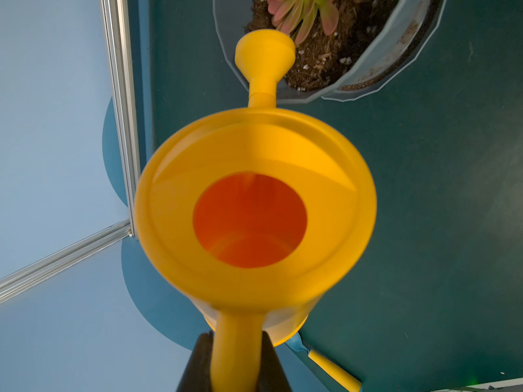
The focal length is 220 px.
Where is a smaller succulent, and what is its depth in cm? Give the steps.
Pixel: (291, 11)
Opposite edges: (272, 20), (337, 20)
Span in pixels = 337 - 272 = 65 px
Physical span ≈ 4.9 cm
Distance from the camera = focal length × physical span / span in pixels = 220 × 4.9 / 65 = 16.6 cm
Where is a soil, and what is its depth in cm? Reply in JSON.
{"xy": [326, 55], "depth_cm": 16.5}
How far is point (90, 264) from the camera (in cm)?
62.3
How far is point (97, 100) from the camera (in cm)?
43.7
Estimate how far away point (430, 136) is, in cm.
22.1
